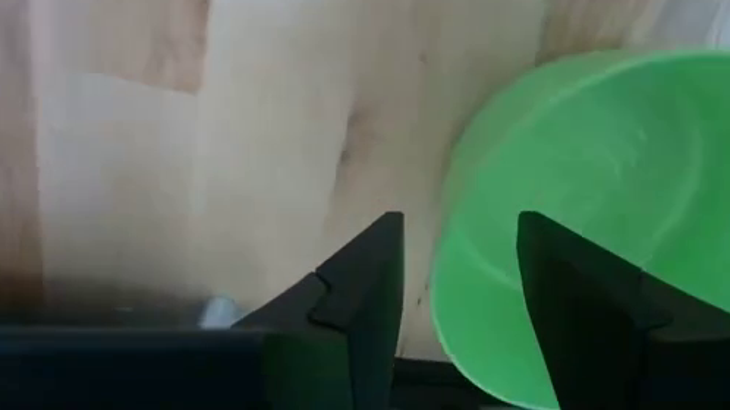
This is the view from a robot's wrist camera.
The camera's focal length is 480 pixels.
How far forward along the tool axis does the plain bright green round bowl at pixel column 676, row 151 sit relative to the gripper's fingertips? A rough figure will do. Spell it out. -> fifty-five millimetres
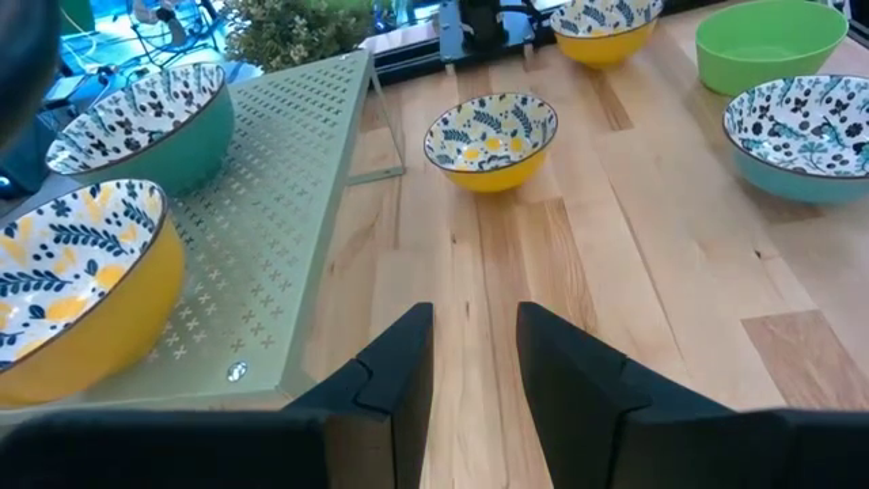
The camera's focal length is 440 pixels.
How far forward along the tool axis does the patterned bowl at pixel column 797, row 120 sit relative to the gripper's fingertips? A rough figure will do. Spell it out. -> two hundred seventy millimetres
